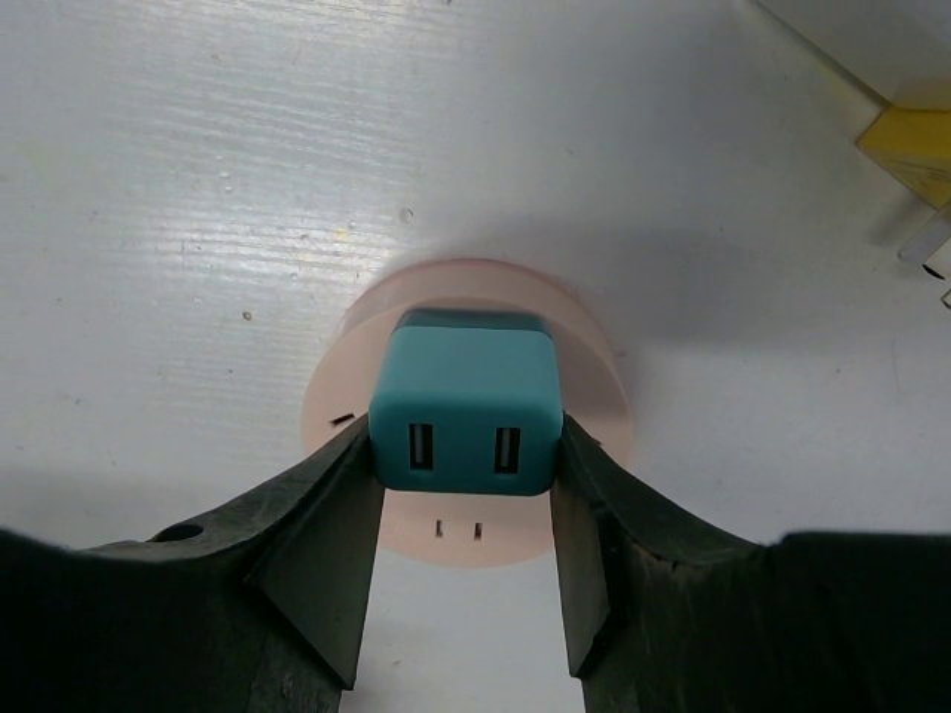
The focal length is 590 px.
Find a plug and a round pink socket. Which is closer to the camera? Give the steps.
Plug: pixel (467, 394), depth ≈ 12.2 cm
Round pink socket: pixel (450, 531), depth ≈ 19.0 cm
Comparison: 12.2 < 19.0
Closer: plug
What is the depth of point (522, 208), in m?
0.168
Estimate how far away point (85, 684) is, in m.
0.045
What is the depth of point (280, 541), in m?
0.075
